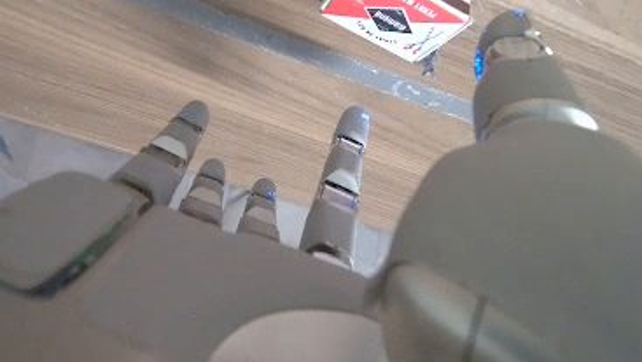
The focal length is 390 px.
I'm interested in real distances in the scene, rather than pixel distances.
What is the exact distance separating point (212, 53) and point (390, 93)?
113mm

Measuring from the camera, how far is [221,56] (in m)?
0.23

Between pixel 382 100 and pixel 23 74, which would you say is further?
pixel 23 74

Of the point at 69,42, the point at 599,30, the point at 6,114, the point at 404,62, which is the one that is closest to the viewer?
the point at 599,30

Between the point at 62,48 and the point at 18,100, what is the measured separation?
0.438 feet

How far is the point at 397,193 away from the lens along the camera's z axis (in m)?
0.39

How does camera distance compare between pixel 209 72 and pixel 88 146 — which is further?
pixel 88 146

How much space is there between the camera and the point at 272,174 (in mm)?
394

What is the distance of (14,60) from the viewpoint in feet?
0.88

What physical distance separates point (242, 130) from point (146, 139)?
11.5 cm

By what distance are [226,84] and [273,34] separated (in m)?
0.07

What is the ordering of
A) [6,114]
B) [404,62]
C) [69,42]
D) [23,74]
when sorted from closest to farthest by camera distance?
1. [404,62]
2. [69,42]
3. [23,74]
4. [6,114]

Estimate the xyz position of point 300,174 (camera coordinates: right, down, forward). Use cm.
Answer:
(-2.2, -0.7, 38.2)

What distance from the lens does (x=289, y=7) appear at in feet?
0.62

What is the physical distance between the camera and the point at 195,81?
0.853 ft

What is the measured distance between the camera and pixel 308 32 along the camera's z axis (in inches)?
8.01

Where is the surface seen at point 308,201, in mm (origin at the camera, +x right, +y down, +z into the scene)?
(-16, 21, 449)

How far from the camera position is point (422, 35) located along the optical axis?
0.583 ft

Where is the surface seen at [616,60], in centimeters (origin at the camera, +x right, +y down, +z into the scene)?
(13.9, -5.4, 19.4)

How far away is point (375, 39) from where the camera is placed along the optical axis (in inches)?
7.31

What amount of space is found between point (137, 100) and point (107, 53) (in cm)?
5.7

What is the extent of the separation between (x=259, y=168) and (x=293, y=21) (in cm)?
20.5

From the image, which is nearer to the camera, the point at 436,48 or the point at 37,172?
the point at 436,48
